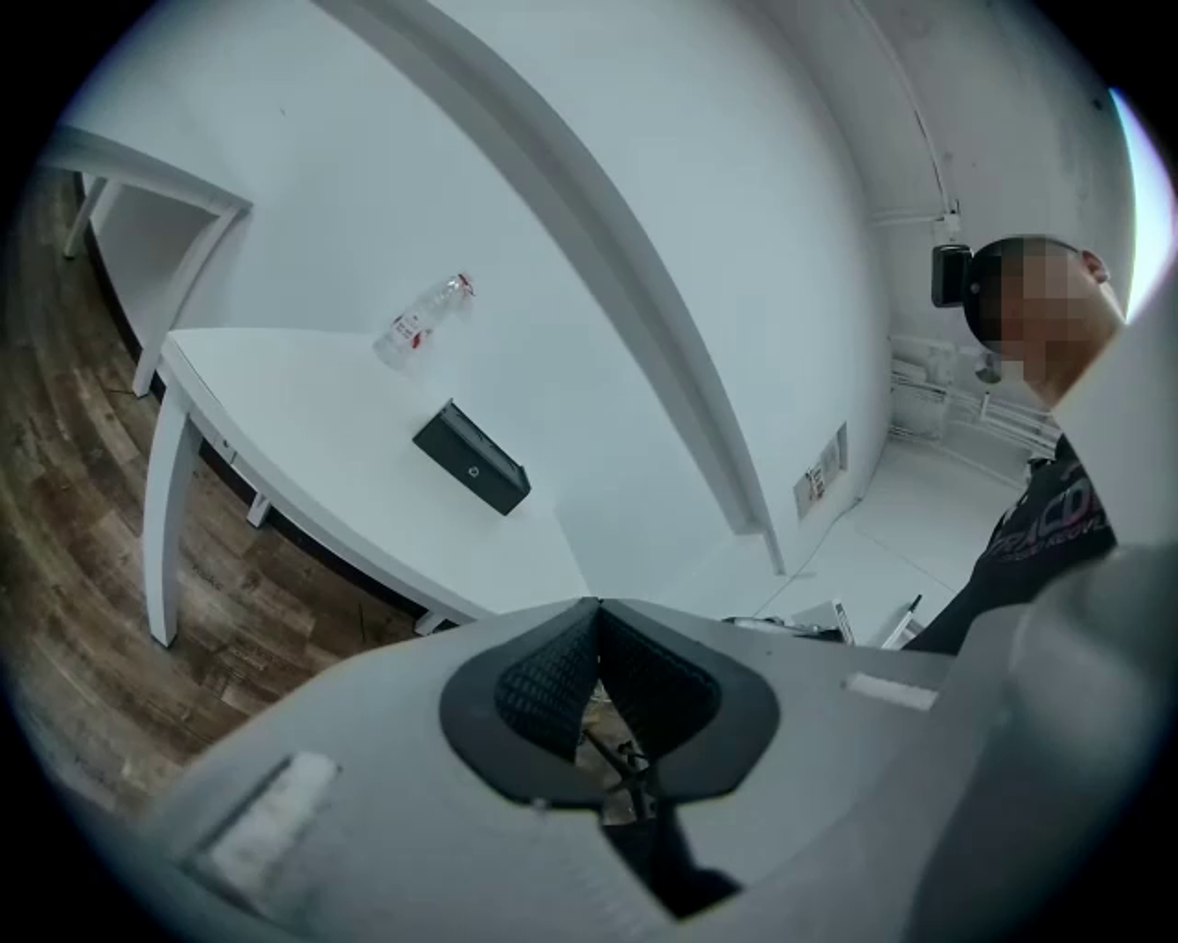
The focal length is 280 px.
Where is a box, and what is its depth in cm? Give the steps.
Pixel: (473, 459)
Opposite edges: (430, 420), (521, 501)
Size in the image = √((521 - 430)² + (501 - 420)²) = 122 px
Actual size ≈ 23.4 cm
Distance = focal length · actual size / size in the image = 280 · 23.4 / 122 = 53.7 cm
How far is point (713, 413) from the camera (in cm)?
102.2
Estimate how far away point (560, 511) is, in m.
0.99
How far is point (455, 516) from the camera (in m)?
0.41
